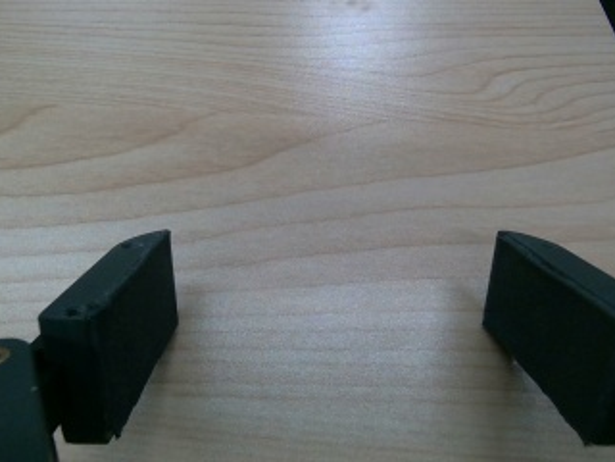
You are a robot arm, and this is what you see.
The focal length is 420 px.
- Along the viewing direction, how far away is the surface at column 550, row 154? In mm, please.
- About 139 mm from the camera.
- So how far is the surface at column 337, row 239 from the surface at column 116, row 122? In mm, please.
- Best guess: 84 mm.
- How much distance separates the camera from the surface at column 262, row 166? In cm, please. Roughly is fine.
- 13 cm.
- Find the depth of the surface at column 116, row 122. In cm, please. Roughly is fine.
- Roughly 14 cm.
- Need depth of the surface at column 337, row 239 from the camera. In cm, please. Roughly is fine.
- About 12 cm from the camera.
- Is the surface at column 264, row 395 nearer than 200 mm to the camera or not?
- Yes
